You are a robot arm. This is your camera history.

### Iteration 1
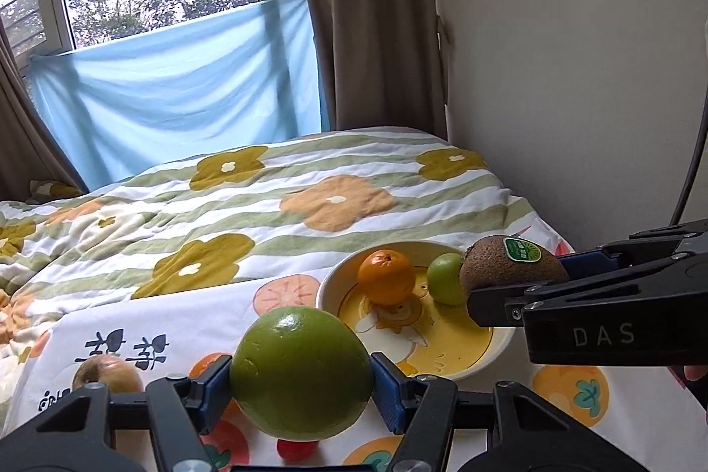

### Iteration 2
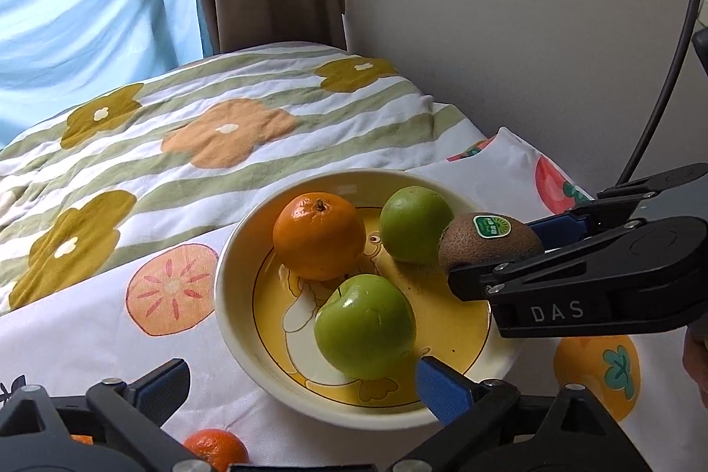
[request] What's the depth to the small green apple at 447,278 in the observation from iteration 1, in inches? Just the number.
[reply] 14.1
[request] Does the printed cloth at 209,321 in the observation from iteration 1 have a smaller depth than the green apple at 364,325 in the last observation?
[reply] Nope
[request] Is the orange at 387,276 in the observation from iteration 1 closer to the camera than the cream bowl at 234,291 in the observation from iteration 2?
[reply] Nope
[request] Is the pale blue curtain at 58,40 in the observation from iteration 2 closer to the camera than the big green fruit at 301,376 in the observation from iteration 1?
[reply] Nope
